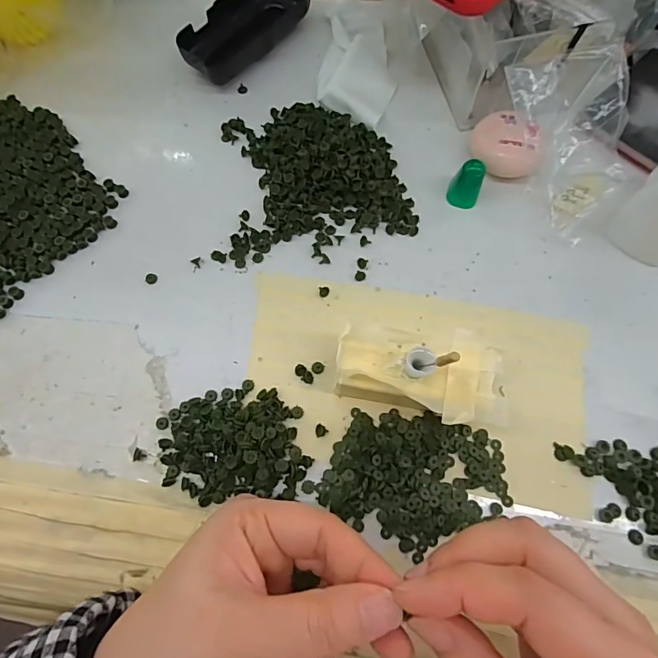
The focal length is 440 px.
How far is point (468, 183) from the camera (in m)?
0.280
